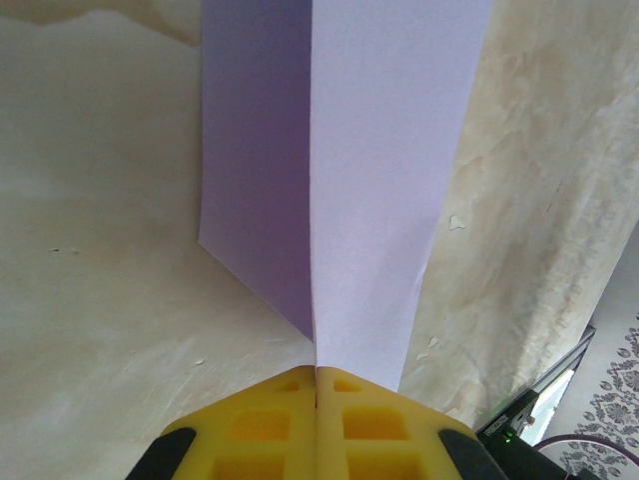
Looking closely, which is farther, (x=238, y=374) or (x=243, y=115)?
(x=238, y=374)

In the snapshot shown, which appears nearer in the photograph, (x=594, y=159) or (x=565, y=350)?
(x=594, y=159)

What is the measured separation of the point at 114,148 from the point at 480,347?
0.864 ft

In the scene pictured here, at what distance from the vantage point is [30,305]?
0.078 metres

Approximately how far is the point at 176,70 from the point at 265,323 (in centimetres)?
7.6

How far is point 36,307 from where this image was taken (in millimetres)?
79

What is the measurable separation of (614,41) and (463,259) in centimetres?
15.2

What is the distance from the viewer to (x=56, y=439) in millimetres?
93

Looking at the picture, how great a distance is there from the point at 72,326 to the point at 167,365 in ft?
0.094

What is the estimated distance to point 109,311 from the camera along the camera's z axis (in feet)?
0.294

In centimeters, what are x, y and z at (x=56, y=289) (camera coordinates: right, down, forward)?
(-5.3, 1.0, 8.0)

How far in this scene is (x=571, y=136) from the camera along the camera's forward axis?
230 millimetres

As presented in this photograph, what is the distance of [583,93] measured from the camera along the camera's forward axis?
8.51 inches

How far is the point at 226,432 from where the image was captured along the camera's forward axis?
65 millimetres

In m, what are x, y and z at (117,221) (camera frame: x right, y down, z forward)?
(-0.042, -0.005, 0.083)

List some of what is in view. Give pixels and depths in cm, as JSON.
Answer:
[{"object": "paper", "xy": [389, 170], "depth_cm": 11.2}]

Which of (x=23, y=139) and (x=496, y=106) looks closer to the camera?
(x=23, y=139)

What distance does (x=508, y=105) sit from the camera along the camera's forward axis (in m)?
0.169
